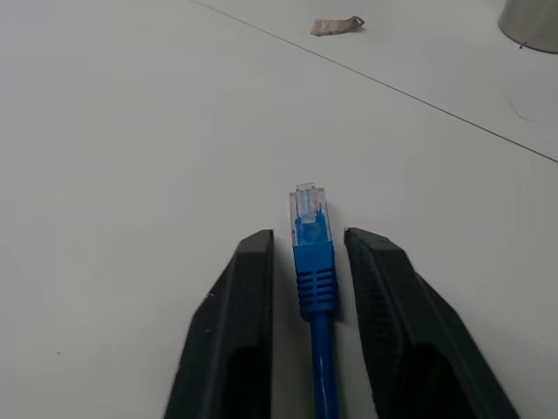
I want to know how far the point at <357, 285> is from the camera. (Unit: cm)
It's roughly 8.7 centimeters from the lens.
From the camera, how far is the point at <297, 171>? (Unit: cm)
Looks like 12.3 centimeters.
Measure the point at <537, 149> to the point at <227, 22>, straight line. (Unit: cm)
roughly 16.4 centimeters
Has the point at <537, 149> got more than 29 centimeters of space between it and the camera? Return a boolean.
false
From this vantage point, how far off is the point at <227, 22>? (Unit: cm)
19.2 centimeters.
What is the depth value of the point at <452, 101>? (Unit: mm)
Roughly 150 millimeters.
